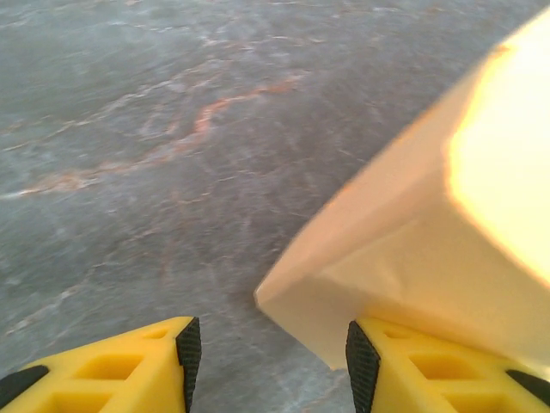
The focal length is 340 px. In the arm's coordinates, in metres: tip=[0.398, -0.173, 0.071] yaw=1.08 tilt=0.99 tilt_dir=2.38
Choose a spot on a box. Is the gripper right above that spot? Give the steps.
Box: at (404, 249)
Spot straight below the gripper: (226, 350)
Offset right in the picture ≈ 0.011 m
Offset up in the picture ≈ 0.011 m
Picture right, in the arm's axes = (cos(yaw), sin(yaw)) = (cos(1.08), sin(1.08)) = (0.471, 0.882)
Picture up, in the arm's axes = (-sin(yaw), cos(yaw)) = (-0.882, 0.471)
Move = offset right × picture right + offset up × picture up = 0.011 × (0.471, 0.882) + 0.011 × (-0.882, 0.471) = (-0.005, 0.015) m
Target = tip + move = (0.398, -0.173) + (-0.005, 0.015) = (0.393, -0.158) m
Distance to move = √((-0.005)² + 0.015²) = 0.016 m
Lined up (within 0.02 m)? 0.016 < 0.02, so yes
